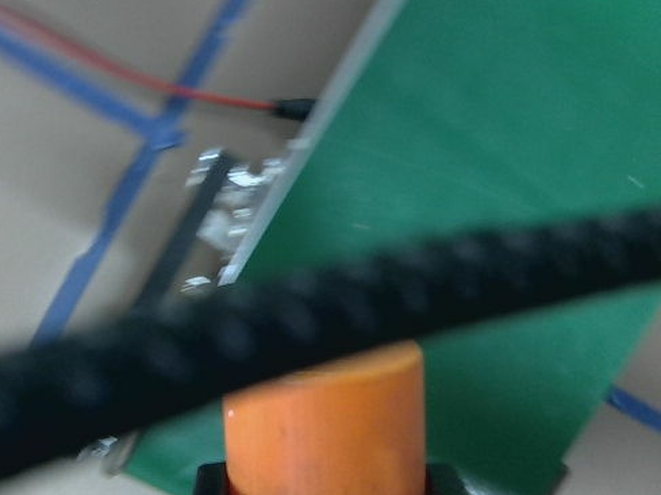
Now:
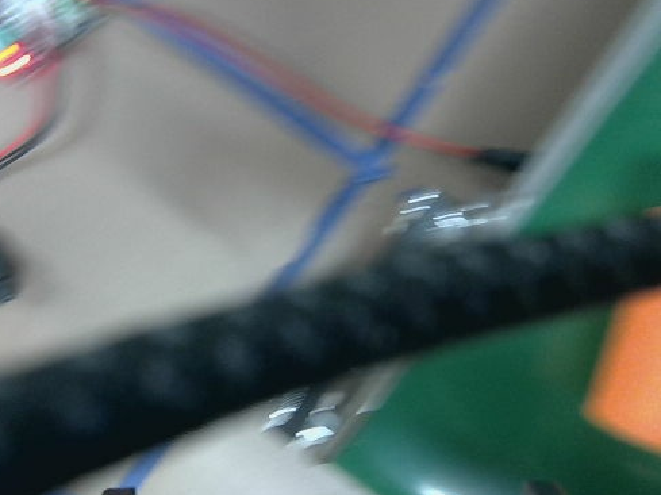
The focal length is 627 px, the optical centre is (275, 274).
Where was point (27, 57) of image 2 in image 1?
out of view
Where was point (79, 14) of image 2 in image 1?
out of view
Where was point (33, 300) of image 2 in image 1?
out of view
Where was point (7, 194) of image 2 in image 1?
out of view
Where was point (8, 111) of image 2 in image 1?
out of view
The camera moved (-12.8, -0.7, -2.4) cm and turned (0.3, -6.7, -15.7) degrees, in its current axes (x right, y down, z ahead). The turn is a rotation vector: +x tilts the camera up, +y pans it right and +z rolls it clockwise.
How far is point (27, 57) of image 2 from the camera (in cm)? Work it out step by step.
Same point in image 1: out of view, so can't triangulate
Depth by eye ≈ 30.4 cm
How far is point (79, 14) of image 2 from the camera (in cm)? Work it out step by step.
Same point in image 1: out of view, so can't triangulate
Depth by eye ≈ 29.9 cm
